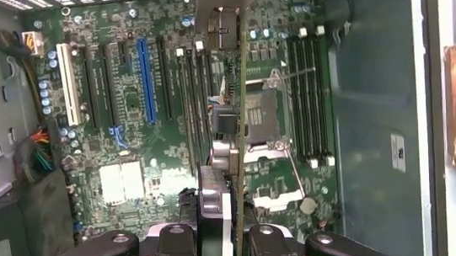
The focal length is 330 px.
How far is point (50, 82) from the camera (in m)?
0.354
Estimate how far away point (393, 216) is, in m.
0.287
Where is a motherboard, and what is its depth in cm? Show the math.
Position in the image: (131, 82)
Edge pixels: (47, 120), (329, 100)
Span in pixels = √((329 − 47)² + (120 − 100)²) = 283 px
Real span ≈ 31.6 cm
Distance from the camera = focal length × real span ÷ span in pixels = 330 × 31.6 ÷ 283 = 36.8 cm
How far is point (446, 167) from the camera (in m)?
0.243
